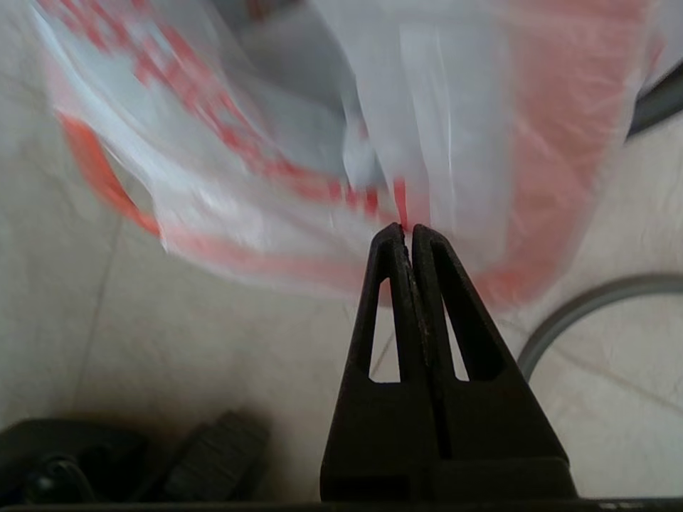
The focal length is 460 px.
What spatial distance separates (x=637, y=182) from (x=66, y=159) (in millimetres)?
517

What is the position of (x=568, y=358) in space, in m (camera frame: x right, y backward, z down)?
(0.202, -0.391, 0.092)

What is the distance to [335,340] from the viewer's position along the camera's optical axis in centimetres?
44.7

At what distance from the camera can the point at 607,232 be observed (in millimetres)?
358

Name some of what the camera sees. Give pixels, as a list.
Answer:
- grey hoop (671, 341)

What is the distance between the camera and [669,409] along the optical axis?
0.377 metres

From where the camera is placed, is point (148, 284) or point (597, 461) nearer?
point (597, 461)

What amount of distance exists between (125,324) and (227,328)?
119 mm

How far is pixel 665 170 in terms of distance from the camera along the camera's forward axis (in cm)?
33.5

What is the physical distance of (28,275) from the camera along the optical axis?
20.50 inches

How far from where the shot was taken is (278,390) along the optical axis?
48.1cm

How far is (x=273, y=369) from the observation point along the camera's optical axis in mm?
476

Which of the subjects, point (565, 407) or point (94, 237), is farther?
point (94, 237)

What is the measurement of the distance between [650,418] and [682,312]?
0.102 m

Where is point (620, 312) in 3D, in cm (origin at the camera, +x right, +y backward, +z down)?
(23.8, -36.9, 4.8)

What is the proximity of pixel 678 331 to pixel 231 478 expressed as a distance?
41.8 centimetres

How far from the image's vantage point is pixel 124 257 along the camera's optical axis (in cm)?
48.4

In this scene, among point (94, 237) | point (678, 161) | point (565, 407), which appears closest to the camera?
point (678, 161)
